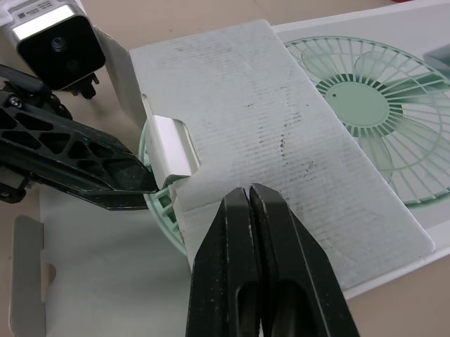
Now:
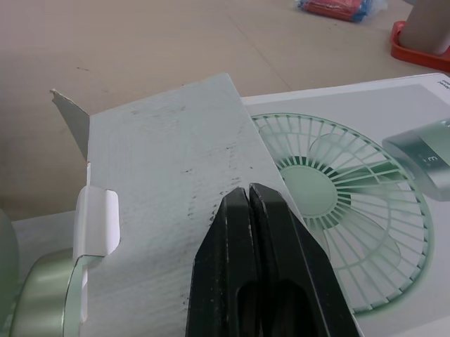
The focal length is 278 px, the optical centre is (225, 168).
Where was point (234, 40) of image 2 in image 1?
out of view
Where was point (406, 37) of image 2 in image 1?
out of view
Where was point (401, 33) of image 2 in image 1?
out of view
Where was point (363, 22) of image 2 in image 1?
out of view
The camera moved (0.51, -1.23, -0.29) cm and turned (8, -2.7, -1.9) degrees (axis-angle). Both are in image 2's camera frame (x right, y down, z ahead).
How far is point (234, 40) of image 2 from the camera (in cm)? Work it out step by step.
Match in image 1: out of view, so can't triangulate
Estimated depth ≈ 40.2 cm
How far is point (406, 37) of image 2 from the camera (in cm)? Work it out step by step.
Match in image 1: out of view, so can't triangulate
Estimated depth ≈ 38.9 cm
